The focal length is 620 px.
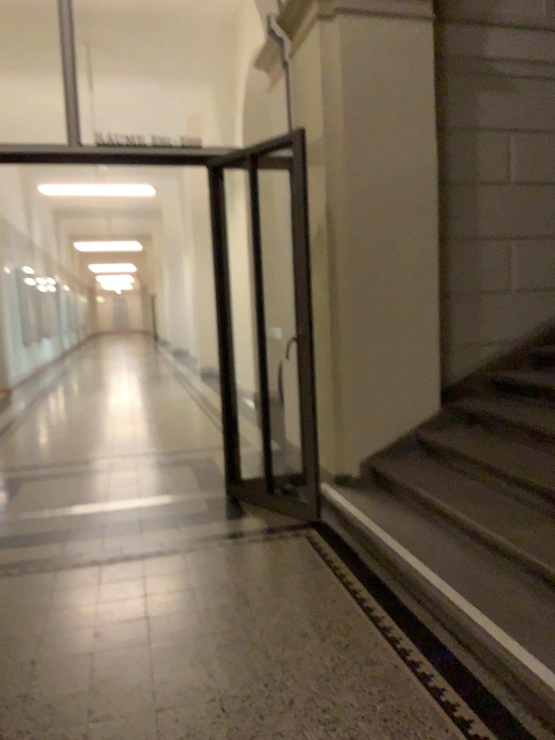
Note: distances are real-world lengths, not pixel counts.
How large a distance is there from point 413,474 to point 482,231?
1761mm

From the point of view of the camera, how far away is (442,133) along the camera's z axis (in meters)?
3.95

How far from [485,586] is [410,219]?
6.94 ft

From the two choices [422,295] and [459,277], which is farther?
[459,277]

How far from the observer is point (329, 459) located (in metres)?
3.96

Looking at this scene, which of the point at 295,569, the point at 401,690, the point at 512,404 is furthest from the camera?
the point at 512,404

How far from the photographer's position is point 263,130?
15.3ft

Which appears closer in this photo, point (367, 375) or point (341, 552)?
point (341, 552)

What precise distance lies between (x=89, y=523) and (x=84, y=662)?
4.79 feet

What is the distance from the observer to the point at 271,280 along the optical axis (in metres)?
4.76

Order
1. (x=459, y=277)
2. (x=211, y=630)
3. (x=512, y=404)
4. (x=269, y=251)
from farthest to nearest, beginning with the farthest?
1. (x=269, y=251)
2. (x=459, y=277)
3. (x=512, y=404)
4. (x=211, y=630)

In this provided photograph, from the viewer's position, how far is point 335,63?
3451mm

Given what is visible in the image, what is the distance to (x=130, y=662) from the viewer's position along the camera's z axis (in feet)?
7.07

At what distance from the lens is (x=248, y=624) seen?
237cm

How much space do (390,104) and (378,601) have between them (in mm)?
2636

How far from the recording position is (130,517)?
363 centimetres

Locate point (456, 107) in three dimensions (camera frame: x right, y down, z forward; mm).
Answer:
(1134, -1661, 3975)

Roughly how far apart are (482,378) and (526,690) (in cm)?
248

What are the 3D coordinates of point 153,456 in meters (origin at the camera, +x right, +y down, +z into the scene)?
(-0.99, 0.70, 4.95)

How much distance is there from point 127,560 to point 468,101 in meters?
3.41

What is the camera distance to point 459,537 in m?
2.71

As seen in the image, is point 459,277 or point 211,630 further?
point 459,277

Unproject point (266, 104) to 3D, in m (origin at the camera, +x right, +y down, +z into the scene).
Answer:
(-0.09, -1.90, 4.50)
